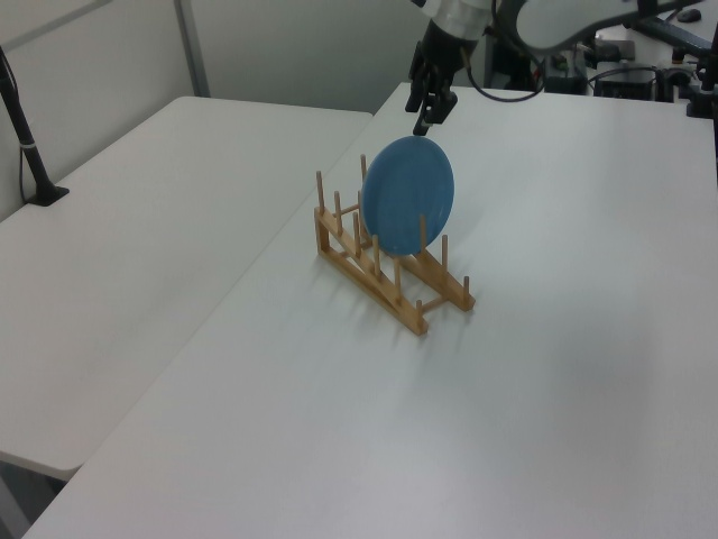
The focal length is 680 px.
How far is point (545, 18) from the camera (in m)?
0.80
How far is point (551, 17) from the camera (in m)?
0.80
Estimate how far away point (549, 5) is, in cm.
78.9
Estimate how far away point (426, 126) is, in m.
1.06
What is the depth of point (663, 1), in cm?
77.8
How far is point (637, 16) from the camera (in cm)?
79.3
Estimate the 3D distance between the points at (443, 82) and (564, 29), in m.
0.22
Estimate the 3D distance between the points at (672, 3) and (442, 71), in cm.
31.2
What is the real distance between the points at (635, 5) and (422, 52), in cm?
30.3
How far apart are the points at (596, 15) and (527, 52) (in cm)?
9.0
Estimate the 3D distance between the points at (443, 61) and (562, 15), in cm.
21.1
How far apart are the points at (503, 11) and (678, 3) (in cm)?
19.6
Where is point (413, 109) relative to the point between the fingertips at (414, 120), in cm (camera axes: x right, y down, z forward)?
-0.1, -2.2, 1.6
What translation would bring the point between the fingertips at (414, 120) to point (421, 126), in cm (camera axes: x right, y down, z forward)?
0.7, 1.7, -3.9
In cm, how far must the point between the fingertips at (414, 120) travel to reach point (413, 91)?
4.5
